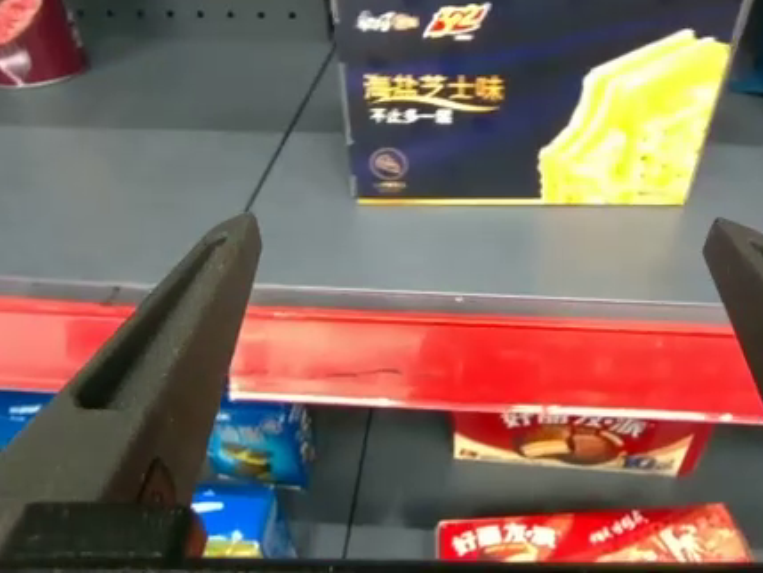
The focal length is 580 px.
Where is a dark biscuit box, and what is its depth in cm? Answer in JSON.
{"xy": [541, 84], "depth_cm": 26.8}
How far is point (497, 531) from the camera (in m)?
0.481
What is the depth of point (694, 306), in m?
0.242
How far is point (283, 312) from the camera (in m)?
0.253
